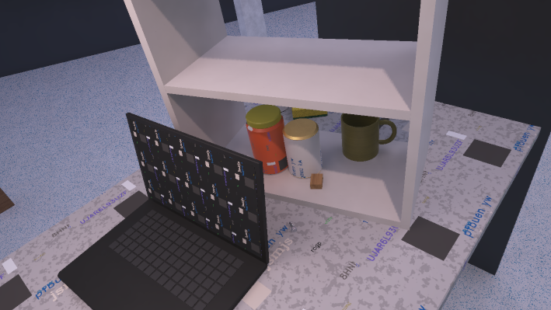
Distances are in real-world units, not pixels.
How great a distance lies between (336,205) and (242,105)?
0.396 meters

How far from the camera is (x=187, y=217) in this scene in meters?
0.746

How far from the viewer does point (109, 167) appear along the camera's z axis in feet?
7.604

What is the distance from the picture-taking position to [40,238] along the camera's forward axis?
0.796m

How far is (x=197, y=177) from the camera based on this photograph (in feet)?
2.165

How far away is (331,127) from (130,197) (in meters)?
0.516

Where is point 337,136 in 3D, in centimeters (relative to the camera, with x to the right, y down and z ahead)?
(15.1, -4.5, 88.9)

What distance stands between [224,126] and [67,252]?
0.428 meters

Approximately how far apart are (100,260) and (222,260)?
0.797 feet

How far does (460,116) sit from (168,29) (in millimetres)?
702

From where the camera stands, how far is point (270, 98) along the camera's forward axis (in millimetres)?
610

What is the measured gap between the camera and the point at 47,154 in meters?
2.553

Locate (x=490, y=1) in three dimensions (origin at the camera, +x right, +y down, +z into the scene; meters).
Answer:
(0.525, -0.375, 0.894)

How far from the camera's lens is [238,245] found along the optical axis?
2.203 ft

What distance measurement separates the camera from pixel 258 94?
2.036 feet

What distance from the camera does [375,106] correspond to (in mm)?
539

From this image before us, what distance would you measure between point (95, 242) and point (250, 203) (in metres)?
0.369

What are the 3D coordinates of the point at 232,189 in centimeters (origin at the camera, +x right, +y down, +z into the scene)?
(-7.0, 5.8, 60.8)
